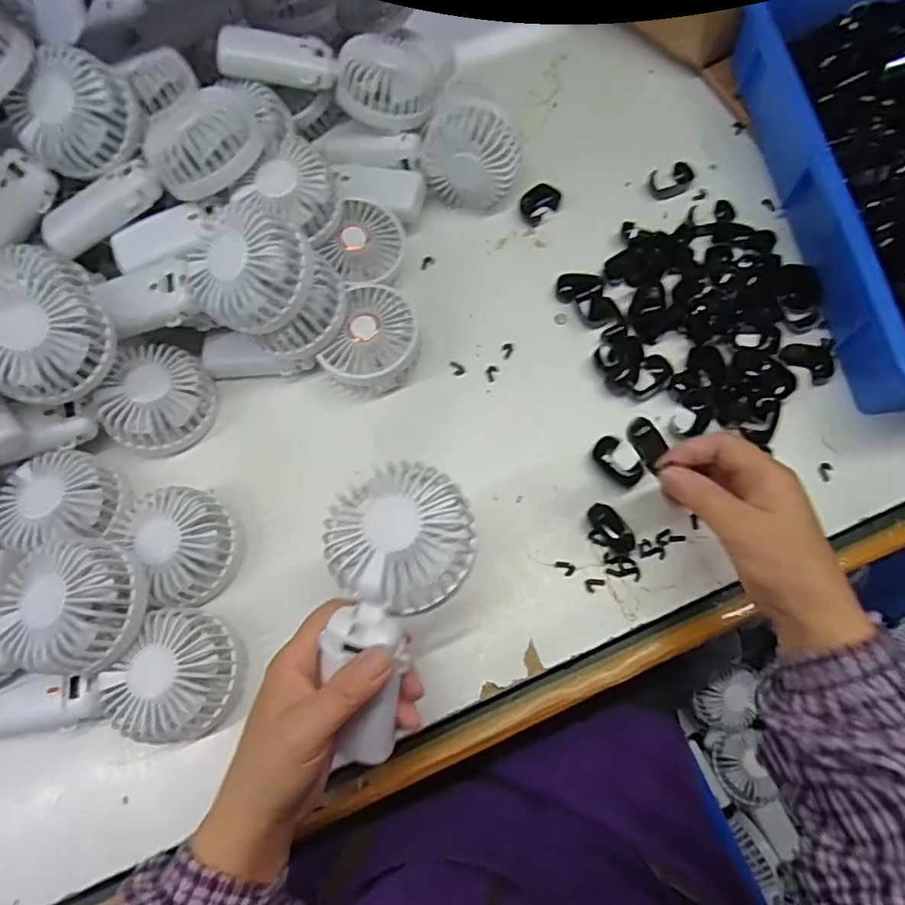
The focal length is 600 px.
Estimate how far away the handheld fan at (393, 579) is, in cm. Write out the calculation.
Endpoints: (391, 463), (379, 764)
Actual size ≈ 16.8 cm
Size in pixels = √((391 − 379)² + (764 − 463)²) = 301 px
Distance from the camera = focal length × actual size / size in pixels = 600 × 16.8 / 301 = 33.5 cm
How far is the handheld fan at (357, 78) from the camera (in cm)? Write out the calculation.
Endpoints: (216, 58), (452, 73)
Actual size ≈ 20.8 cm
Size in pixels = √((452 − 216)² + (73 − 58)²) = 236 px
Distance from the camera = focal length × actual size / size in pixels = 600 × 20.8 / 236 = 52.9 cm
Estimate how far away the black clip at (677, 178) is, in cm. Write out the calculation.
Endpoints: (647, 190), (694, 172)
Actual size ≈ 4.9 cm
Size in pixels = √((694 − 647)² + (190 − 172)²) = 50 px
Distance from the camera = focal length × actual size / size in pixels = 600 × 4.9 / 50 = 58.8 cm
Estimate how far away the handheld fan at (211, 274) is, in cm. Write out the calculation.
Endpoints: (119, 338), (297, 229)
Actual size ≈ 15.3 cm
Size in pixels = √((297 − 119)² + (338 − 229)²) = 209 px
Distance from the camera = focal length × actual size / size in pixels = 600 × 15.3 / 209 = 43.9 cm
